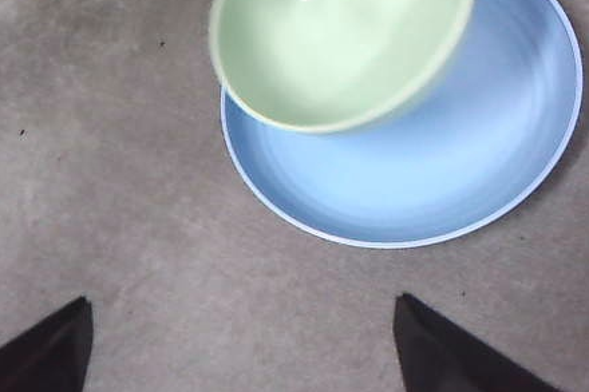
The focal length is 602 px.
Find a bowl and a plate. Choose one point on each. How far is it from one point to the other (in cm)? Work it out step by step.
Bowl: at (344, 0), depth ≈ 34.9 cm
Plate: at (431, 161), depth ≈ 34.4 cm
Gap across the image ≈ 10.5 cm
Depth gap = 34.9 − 34.4 = 0.5 cm
Straight-line distance = √(gap across the image² + depth gap²) = √(10.5² + 0.5²) = 10.5 cm
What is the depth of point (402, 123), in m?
0.358
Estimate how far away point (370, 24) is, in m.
0.341
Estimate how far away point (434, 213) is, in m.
0.330
